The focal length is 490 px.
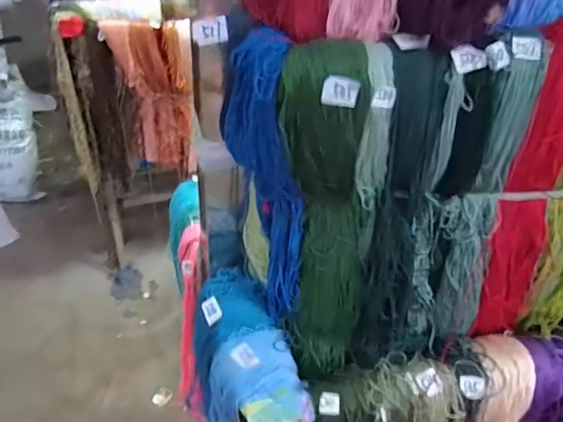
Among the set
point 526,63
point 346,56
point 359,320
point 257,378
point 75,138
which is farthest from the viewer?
point 75,138

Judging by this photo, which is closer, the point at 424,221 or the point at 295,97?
the point at 295,97

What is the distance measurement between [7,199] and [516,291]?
230.1 centimetres

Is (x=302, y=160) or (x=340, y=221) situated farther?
(x=340, y=221)

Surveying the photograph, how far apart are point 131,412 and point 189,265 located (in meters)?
1.010

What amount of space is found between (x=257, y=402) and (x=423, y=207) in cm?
25.0

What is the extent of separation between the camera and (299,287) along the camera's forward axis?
0.518m

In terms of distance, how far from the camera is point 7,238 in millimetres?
2181

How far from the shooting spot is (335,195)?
46.8 cm

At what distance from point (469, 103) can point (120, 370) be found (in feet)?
4.901

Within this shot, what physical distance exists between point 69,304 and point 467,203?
64.80 inches

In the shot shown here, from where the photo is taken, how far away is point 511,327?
0.591m

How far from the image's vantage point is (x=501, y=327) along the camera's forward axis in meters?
0.587

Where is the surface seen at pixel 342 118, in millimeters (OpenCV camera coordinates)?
(49, -75, 395)

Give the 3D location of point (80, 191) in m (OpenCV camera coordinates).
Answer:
(-0.993, -0.094, 2.399)

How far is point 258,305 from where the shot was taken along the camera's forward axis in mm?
536

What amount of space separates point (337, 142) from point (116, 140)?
1437 millimetres

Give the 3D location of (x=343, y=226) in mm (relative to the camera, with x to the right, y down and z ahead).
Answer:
(62, 15, 486)

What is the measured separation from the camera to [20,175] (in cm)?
228.6

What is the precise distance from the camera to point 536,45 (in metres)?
0.419

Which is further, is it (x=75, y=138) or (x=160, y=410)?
(x=75, y=138)

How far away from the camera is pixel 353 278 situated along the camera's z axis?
0.507m

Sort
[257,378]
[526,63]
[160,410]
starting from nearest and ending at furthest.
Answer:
[526,63] → [257,378] → [160,410]
